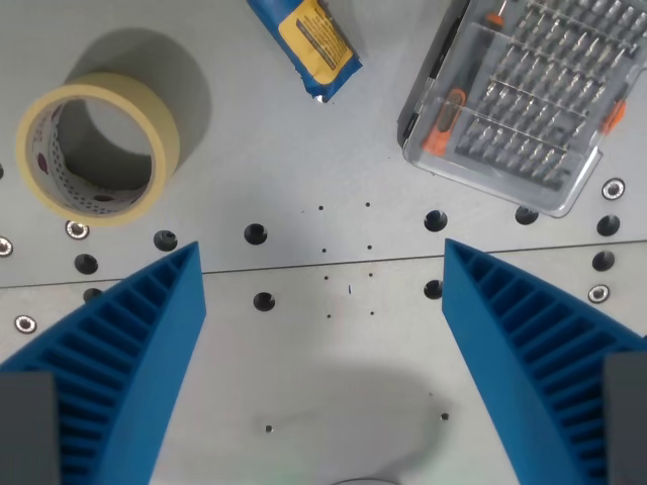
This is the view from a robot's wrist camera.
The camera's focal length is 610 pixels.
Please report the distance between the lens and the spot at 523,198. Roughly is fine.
45 centimeters or so.

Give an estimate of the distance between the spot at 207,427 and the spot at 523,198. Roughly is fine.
34 centimeters or so.

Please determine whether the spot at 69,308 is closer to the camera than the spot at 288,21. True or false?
false

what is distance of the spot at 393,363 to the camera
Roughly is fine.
53 centimeters.

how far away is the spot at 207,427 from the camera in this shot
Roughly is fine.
Somewhere near 56 centimeters.

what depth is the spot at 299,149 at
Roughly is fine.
The depth is 45 centimeters.

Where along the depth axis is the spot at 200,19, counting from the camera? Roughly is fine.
Depth: 41 centimeters.

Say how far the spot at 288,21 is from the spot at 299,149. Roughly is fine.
That's roughly 9 centimeters.

